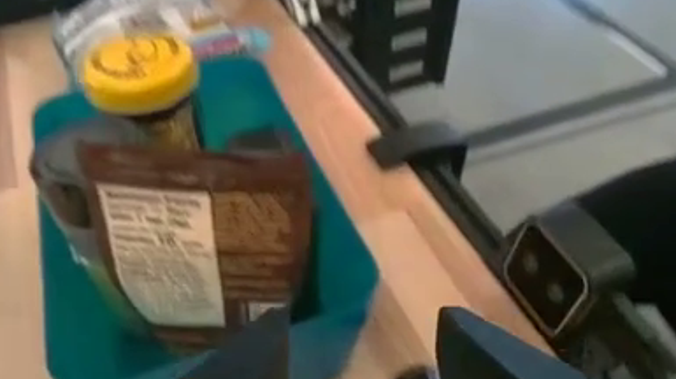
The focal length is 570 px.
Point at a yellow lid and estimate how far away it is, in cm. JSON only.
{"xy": [139, 76], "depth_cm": 23.5}
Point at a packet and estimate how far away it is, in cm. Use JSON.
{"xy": [134, 16], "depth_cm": 39.6}
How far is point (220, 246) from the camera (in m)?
0.204
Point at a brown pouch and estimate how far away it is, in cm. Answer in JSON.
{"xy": [195, 248], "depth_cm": 20.5}
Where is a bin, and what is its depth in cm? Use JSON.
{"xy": [343, 274], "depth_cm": 23.7}
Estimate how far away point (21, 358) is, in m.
0.276
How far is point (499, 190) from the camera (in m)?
1.488
